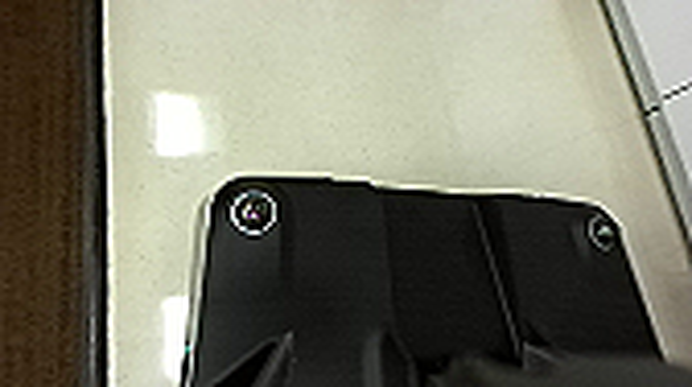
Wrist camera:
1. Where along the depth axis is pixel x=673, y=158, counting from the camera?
1049mm
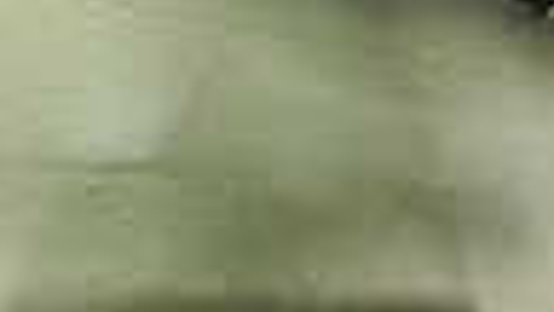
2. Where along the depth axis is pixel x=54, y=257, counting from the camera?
579mm
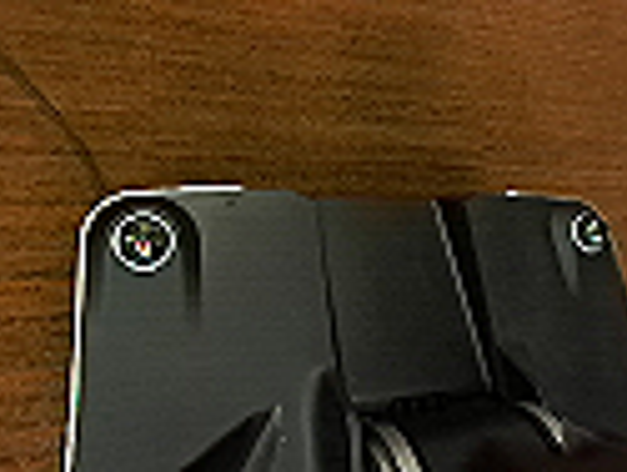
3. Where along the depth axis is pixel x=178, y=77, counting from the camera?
804mm
